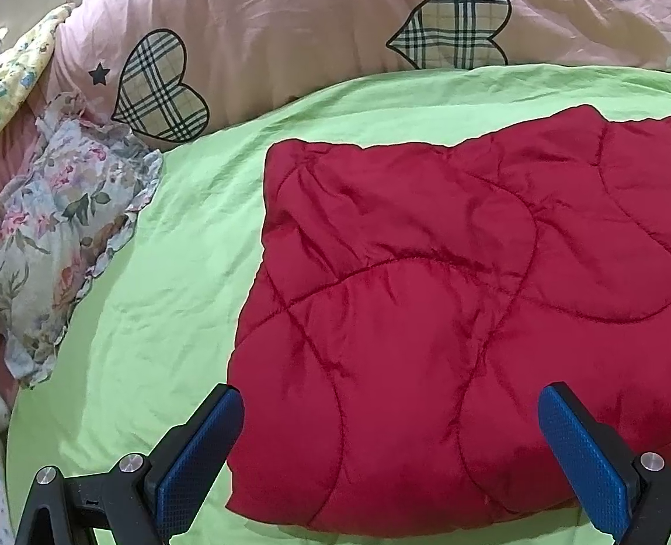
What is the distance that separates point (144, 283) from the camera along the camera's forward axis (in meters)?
0.453

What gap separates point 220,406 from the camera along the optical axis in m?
0.097

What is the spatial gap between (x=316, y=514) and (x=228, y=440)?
0.401ft

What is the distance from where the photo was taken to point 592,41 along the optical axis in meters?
0.397

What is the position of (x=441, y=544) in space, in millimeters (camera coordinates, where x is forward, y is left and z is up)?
(196, -66, -191)

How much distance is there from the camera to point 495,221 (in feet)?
0.740

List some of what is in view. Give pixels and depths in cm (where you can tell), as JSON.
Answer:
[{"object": "green sheet", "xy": [150, 304], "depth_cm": 42.4}, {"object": "floral pillow", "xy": [52, 233]}, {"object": "red quilted garment", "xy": [501, 292], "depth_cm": 19.6}]

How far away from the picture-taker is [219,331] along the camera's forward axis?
36.8cm

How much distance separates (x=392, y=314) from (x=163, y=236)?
0.416m

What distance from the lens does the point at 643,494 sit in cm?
4.2

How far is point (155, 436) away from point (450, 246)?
0.328 metres

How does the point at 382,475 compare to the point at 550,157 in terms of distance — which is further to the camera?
the point at 550,157

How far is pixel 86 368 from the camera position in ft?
1.308

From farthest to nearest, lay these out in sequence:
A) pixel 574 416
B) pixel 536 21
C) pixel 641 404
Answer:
1. pixel 536 21
2. pixel 641 404
3. pixel 574 416

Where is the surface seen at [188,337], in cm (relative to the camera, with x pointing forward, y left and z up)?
(37.4, 16.3, -7.0)

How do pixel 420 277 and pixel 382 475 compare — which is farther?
pixel 420 277

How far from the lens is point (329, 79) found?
51.0 cm

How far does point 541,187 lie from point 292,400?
0.720ft
